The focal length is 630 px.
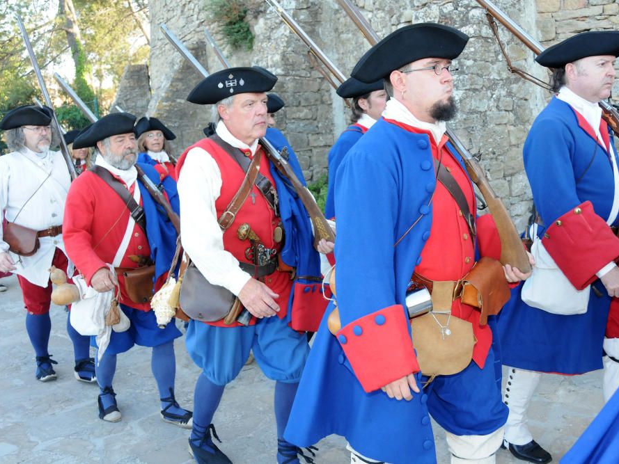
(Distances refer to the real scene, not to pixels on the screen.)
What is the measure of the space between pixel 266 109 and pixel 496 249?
1.40m

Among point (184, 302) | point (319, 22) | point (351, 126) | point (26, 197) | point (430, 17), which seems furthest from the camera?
point (319, 22)

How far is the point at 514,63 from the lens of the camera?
20.7ft

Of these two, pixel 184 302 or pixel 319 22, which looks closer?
pixel 184 302

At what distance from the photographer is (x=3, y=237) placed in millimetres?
4900

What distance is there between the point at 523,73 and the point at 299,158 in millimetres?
5363

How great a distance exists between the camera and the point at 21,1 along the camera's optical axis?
25260mm

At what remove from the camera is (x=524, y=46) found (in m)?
6.31

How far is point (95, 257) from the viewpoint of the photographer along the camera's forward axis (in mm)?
3828

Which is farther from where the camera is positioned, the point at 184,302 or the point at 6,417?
the point at 6,417

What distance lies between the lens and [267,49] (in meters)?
9.06

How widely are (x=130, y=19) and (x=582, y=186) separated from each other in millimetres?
24939

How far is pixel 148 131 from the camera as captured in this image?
596cm

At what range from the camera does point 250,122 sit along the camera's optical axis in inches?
125

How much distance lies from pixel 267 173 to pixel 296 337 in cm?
87

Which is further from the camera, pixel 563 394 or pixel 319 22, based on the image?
pixel 319 22

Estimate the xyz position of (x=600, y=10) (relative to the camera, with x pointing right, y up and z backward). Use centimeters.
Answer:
(281, 214, -605)

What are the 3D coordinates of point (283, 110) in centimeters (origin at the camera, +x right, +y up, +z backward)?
(-36, 173, -900)

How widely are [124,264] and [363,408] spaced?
246 centimetres

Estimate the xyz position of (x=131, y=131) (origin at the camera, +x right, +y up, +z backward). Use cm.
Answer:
(-114, 64, -410)

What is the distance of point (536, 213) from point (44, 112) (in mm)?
3682

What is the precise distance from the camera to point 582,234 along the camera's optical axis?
2.84m

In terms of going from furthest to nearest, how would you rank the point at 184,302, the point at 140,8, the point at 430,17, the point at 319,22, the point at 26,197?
the point at 140,8, the point at 319,22, the point at 430,17, the point at 26,197, the point at 184,302
